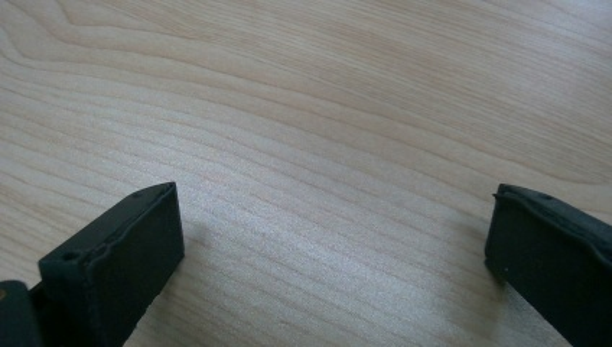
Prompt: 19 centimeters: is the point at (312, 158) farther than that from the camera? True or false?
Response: false

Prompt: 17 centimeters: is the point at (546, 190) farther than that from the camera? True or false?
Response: false

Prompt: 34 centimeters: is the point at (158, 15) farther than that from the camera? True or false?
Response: false

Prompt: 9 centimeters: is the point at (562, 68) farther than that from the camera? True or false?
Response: true

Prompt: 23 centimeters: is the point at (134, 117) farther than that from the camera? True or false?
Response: false

